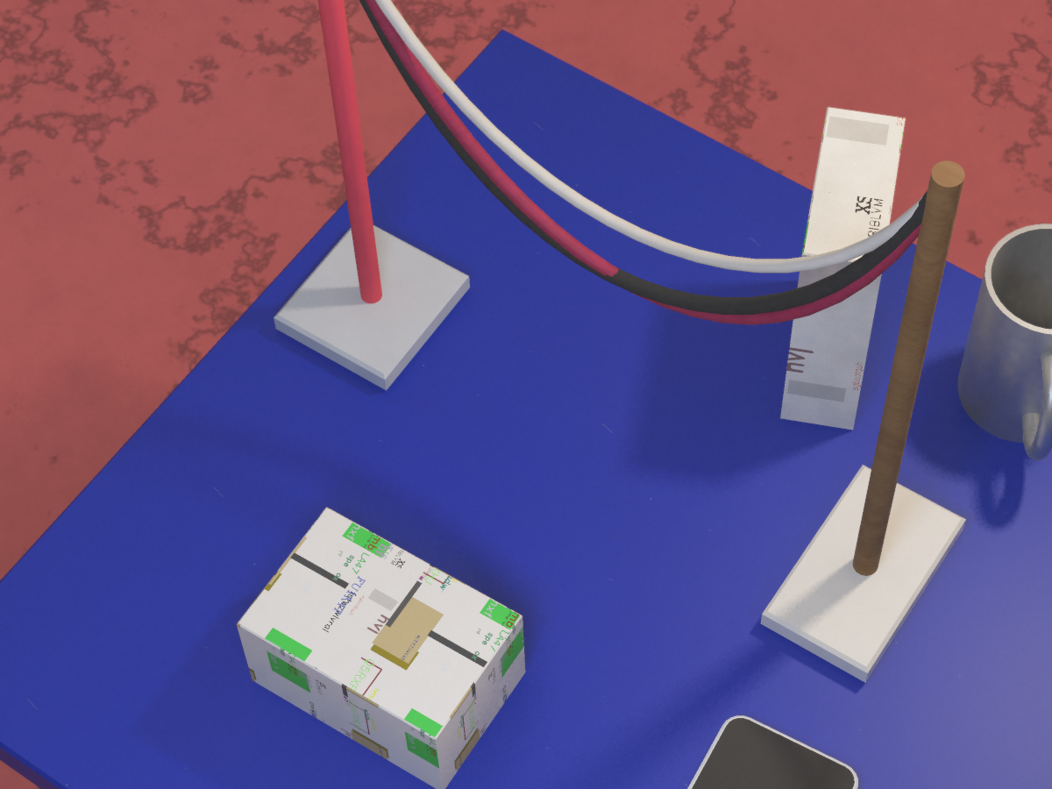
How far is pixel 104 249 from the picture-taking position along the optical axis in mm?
2098

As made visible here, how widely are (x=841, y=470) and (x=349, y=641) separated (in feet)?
0.963

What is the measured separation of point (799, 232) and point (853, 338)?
0.159 metres

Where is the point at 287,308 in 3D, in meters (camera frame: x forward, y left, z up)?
(1.311, 0.133, 0.048)

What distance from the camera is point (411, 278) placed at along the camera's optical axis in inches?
51.96

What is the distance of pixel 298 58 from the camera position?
2.211m

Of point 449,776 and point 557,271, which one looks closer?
point 449,776

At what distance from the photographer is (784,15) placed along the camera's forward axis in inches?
87.62

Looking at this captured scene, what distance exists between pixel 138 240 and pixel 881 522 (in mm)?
1091

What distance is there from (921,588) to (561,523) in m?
0.192

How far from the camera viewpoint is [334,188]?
212.9 cm

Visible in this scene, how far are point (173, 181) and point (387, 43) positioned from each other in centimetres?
106.9

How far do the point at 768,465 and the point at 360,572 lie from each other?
0.241 m

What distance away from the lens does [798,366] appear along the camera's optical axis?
1235mm

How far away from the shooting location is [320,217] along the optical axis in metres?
2.111

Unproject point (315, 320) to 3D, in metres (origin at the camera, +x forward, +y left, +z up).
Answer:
(1.306, 0.117, 0.041)

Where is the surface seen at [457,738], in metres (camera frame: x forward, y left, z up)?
(1.148, 0.034, -0.168)

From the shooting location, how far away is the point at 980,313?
1.218 metres

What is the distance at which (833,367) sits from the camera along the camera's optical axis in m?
1.230
